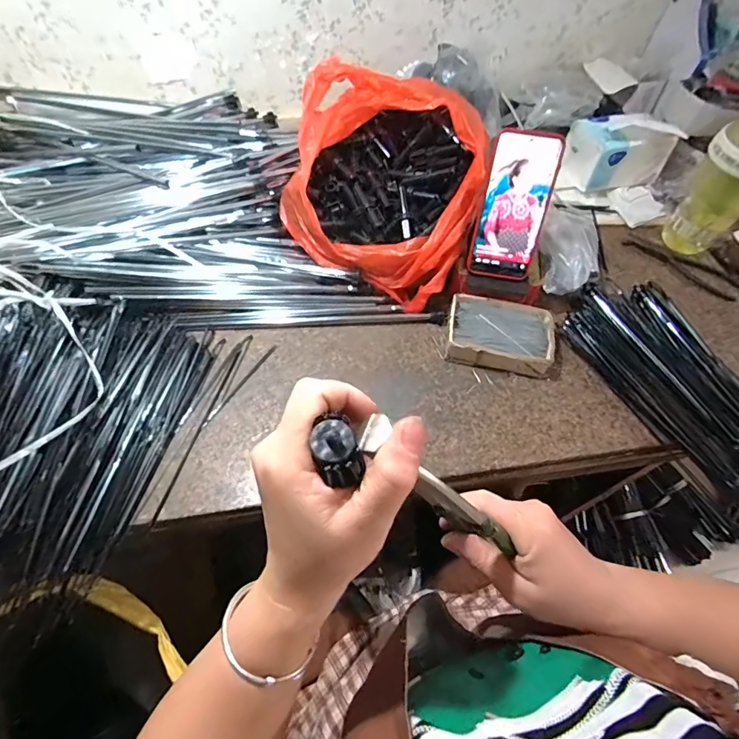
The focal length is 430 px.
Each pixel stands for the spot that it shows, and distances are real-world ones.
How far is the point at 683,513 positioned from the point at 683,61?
105.4 cm

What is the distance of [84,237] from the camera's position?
0.540 m

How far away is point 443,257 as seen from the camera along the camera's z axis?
0.554m

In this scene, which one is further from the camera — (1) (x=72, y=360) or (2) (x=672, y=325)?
(2) (x=672, y=325)

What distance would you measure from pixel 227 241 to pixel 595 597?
584 mm

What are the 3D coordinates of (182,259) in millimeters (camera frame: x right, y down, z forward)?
(-246, -145, 566)

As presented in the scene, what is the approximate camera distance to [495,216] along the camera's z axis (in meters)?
0.524

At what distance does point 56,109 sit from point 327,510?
80.7 cm

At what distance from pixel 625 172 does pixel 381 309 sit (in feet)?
1.684

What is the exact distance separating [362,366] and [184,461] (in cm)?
23.1

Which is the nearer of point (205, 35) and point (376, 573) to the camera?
point (205, 35)

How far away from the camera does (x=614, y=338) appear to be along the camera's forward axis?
22.38 inches

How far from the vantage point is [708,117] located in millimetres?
652

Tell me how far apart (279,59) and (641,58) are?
63.5 cm

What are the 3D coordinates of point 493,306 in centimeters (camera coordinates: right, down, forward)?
(16.3, -8.3, 56.7)

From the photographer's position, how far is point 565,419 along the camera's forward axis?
0.520 meters

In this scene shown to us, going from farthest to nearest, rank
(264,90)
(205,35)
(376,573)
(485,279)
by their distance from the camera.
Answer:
(376,573) > (264,90) > (205,35) > (485,279)

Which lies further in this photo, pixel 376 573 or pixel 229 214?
pixel 376 573

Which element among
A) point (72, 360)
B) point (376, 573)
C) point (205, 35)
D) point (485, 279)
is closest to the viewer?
point (72, 360)

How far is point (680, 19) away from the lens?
711 millimetres

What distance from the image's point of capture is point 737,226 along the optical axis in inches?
30.48

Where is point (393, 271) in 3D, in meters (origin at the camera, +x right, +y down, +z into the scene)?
(0.031, -0.128, 0.560)

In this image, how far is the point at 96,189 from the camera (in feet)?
1.929
